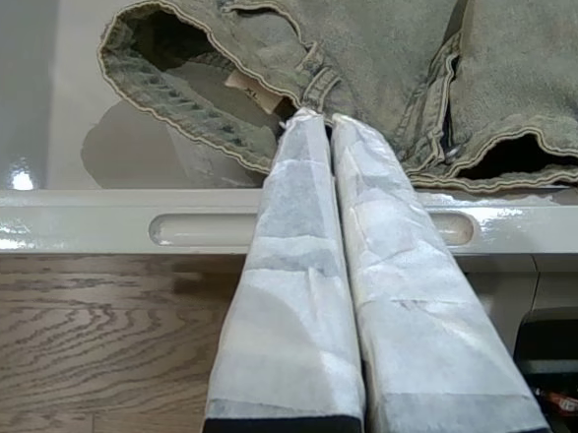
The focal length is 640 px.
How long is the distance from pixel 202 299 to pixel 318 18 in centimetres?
53.7

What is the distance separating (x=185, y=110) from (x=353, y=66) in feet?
0.37

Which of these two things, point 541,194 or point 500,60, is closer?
point 541,194

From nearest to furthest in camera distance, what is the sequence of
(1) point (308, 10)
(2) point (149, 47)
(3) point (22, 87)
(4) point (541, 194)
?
(4) point (541, 194)
(2) point (149, 47)
(1) point (308, 10)
(3) point (22, 87)

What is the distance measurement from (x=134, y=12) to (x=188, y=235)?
4.68 inches

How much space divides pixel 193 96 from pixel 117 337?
57.5cm

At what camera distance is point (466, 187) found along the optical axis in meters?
0.30

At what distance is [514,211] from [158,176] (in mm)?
271

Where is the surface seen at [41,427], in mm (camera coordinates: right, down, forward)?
(-320, 273, 840)

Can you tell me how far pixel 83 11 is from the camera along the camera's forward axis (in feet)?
1.59

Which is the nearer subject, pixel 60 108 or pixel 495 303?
pixel 60 108

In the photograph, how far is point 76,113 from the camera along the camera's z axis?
1.557 ft

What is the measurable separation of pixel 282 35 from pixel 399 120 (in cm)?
8.9

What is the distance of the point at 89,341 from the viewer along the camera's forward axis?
2.800 feet

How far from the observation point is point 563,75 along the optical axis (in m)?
0.34

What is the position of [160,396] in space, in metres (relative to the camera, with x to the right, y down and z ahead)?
(-0.167, 0.232, 0.846)

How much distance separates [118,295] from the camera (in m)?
0.86

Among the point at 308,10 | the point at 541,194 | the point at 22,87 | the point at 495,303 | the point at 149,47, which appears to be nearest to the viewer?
the point at 541,194

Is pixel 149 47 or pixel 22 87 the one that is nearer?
pixel 149 47

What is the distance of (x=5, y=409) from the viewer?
2.763 feet

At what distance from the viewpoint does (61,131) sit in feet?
1.55

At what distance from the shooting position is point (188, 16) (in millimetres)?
313

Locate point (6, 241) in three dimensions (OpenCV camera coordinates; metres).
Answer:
(-0.138, 0.012, 0.311)
